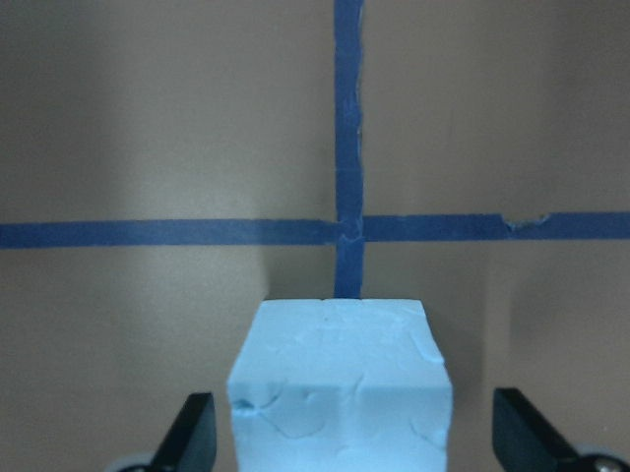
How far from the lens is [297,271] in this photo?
17.5cm

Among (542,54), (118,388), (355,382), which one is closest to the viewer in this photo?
(355,382)

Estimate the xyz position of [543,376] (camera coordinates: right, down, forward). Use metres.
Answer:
(0.089, 0.055, 0.179)

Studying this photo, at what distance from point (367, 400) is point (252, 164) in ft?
0.298

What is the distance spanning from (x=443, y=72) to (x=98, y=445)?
0.686ft

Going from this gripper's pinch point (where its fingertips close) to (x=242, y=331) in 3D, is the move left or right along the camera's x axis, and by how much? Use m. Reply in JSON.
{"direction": "left", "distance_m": 0.042}

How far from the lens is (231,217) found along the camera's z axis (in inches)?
6.75

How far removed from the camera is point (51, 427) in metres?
0.202

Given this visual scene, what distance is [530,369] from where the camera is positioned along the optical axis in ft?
0.585

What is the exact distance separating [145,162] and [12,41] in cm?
6.2

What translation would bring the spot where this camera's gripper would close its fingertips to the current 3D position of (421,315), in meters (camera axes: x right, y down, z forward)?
(0.025, -0.030, 0.001)

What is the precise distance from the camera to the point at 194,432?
0.122 meters

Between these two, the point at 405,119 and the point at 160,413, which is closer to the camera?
the point at 405,119

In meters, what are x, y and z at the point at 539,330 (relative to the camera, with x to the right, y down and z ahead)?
(0.085, 0.036, 0.174)

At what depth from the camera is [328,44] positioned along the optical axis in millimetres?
154

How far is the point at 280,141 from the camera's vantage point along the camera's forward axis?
163mm

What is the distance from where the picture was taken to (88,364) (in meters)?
0.192

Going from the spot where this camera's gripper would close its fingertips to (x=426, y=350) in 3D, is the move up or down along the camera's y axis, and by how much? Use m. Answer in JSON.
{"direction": "up", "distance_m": 0.023}

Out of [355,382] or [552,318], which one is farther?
[552,318]

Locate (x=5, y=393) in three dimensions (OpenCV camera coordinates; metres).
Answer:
(-0.136, 0.069, 0.199)

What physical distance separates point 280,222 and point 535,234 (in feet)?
0.305

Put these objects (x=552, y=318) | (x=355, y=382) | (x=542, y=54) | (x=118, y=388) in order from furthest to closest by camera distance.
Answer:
1. (x=118, y=388)
2. (x=552, y=318)
3. (x=542, y=54)
4. (x=355, y=382)

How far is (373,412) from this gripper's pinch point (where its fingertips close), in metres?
0.041

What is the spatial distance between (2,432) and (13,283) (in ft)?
0.243

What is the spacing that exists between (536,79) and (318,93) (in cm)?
7.3

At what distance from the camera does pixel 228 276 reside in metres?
0.178

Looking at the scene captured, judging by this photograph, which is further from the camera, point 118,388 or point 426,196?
point 118,388
